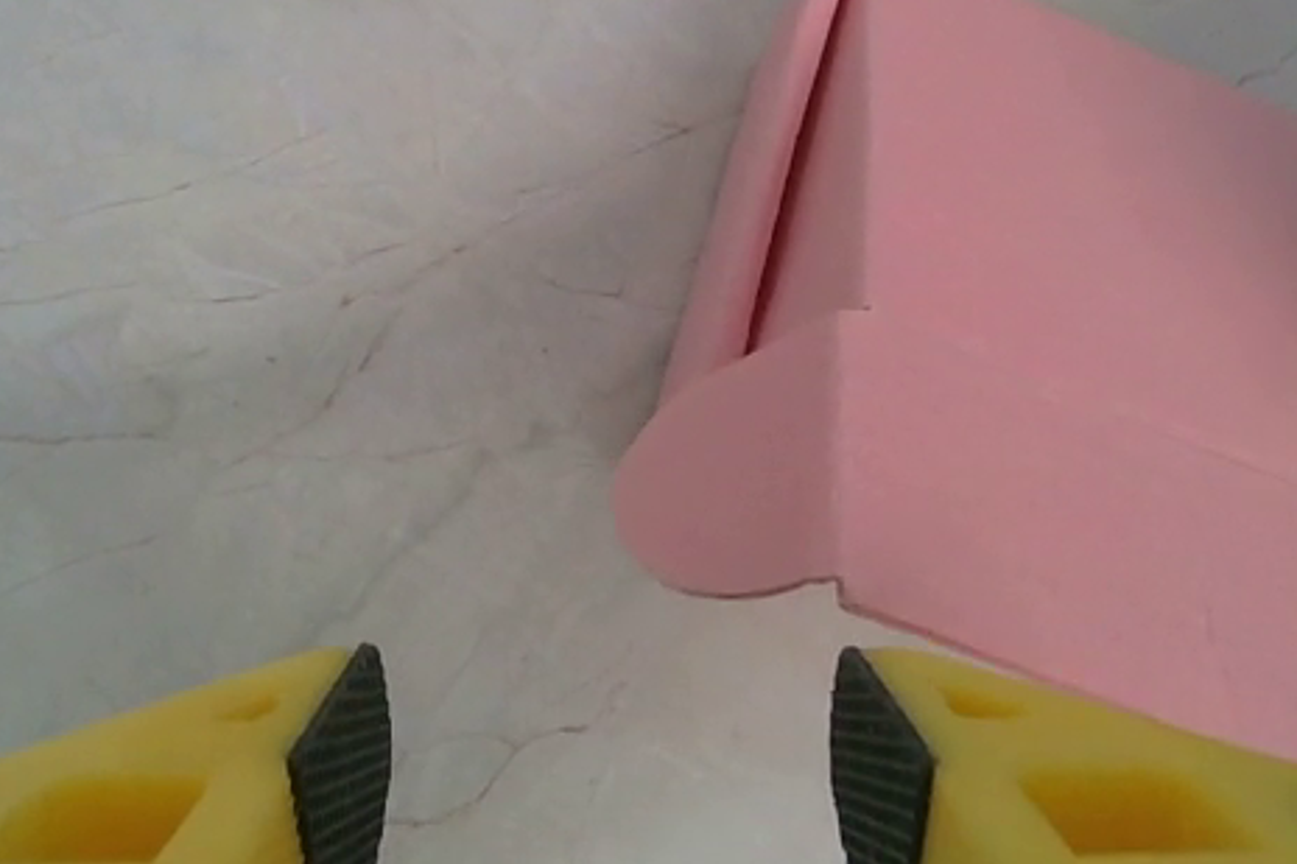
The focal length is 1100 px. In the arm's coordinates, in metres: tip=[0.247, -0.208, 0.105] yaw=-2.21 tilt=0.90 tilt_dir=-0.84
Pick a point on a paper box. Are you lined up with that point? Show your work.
Paper box: pixel (1116, 320)
Where the gripper would land if it went straight down: (463, 742)
Offset right in the image ≈ 0.075 m
Offset up in the image ≈ 0.050 m
Image right, in the arm's axes = (cos(yaw), sin(yaw)) = (cos(-2.21), sin(-2.21)) = (-0.597, -0.803)
Image up, in the arm's axes = (-sin(yaw), cos(yaw)) = (0.803, -0.597)
Move = offset right × image right + offset up × image up = 0.075 × (-0.597, -0.803) + 0.050 × (0.803, -0.597) = (-0.005, -0.090) m
Target = tip + move = (0.247, -0.208) + (-0.005, -0.090) = (0.242, -0.298) m
Distance to move = √((-0.005)² + (-0.090)²) = 0.090 m
Lined up (within 0.02 m)? 0.090 ≥ 0.02, so no
